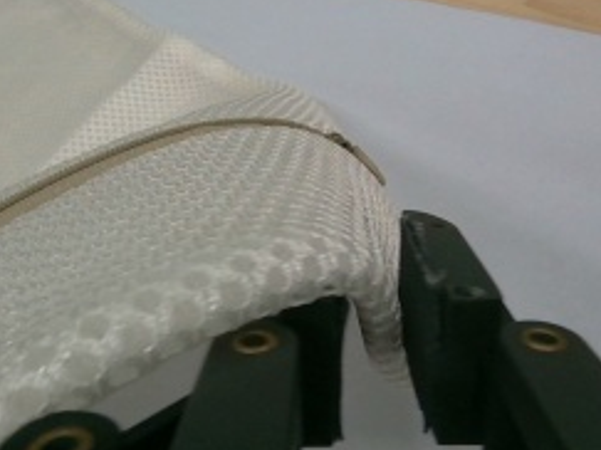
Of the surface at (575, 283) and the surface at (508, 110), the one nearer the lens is the surface at (575, 283).
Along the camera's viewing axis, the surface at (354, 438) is 167 millimetres out.
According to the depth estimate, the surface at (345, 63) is 277 millimetres from the camera.
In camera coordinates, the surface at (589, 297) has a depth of 173 millimetres.
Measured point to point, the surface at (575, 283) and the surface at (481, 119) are 86 millimetres apart.
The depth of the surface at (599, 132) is 210 millimetres.
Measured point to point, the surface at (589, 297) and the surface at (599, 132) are 77 millimetres apart.
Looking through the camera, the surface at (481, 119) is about 231 millimetres away.
